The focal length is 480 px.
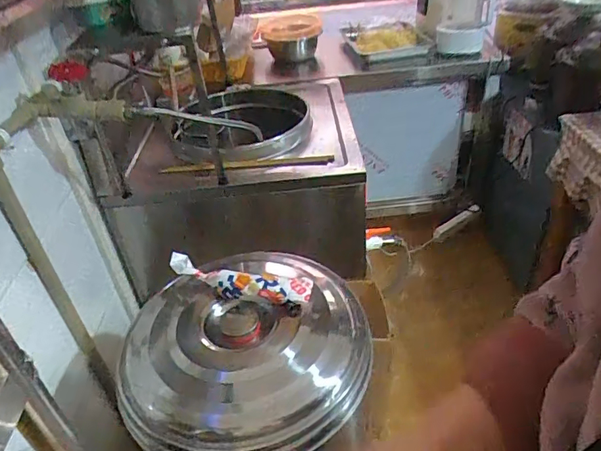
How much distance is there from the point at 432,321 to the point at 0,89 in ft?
4.586

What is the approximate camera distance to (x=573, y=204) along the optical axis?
1294 mm

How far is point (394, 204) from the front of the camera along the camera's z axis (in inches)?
72.51

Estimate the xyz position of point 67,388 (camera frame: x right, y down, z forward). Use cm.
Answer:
(-45.0, 31.6, 91.9)

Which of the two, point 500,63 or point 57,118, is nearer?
point 57,118

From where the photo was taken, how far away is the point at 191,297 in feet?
2.809

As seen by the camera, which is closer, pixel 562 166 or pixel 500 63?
pixel 562 166

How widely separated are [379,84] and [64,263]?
42.68 inches

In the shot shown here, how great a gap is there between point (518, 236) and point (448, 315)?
0.385m

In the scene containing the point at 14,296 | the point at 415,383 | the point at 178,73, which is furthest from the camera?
the point at 415,383

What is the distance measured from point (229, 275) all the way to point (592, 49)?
4.255 feet

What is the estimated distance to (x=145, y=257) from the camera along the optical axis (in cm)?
123.2

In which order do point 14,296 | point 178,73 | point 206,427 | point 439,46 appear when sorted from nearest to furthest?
point 206,427, point 14,296, point 178,73, point 439,46

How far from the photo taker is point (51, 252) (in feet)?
3.438

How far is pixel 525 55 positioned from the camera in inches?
65.01

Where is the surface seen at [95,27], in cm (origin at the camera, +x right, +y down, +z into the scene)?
(-48.3, -46.5, 111.9)

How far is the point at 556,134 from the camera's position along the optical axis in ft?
4.968

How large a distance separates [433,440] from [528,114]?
1371 mm

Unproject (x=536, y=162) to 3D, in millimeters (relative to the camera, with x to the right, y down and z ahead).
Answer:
(784, -211, 1577)

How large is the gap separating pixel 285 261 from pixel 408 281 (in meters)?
0.895

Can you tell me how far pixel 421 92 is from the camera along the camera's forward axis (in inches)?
62.23

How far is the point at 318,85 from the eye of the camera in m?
1.479

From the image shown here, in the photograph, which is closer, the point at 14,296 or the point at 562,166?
the point at 14,296
